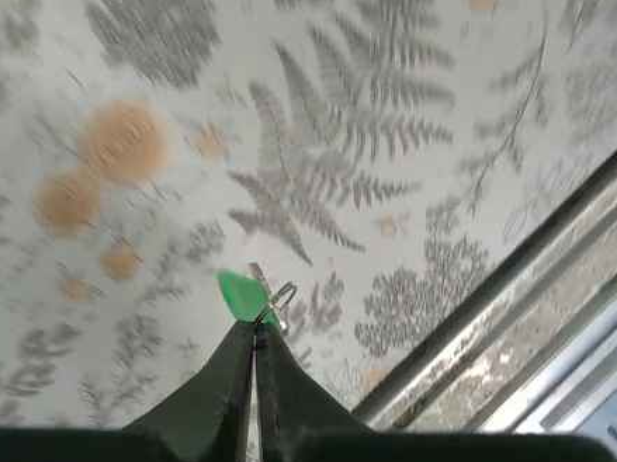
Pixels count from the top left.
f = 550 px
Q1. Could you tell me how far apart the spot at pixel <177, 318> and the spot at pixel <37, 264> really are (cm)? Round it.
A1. 7 centimeters

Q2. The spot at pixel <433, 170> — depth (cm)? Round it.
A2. 29 centimeters

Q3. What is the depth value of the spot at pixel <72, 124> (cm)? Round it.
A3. 26 centimeters

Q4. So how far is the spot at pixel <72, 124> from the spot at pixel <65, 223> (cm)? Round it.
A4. 5 centimeters

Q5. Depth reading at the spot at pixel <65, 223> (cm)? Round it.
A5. 26 centimeters

